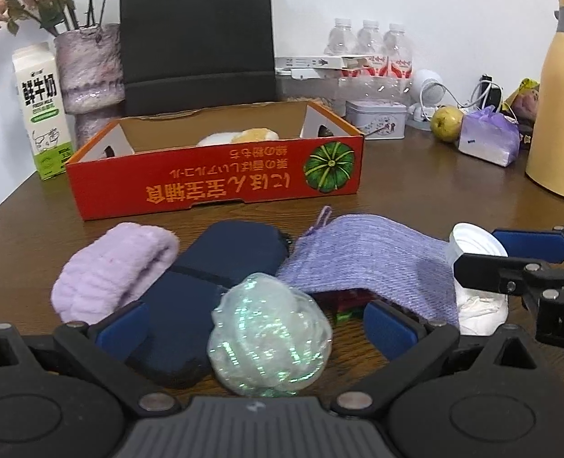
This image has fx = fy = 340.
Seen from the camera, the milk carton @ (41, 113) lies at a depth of 42.3 cm.
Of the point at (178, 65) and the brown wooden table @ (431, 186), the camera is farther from the point at (178, 65).
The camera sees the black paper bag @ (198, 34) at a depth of 46.5 cm.
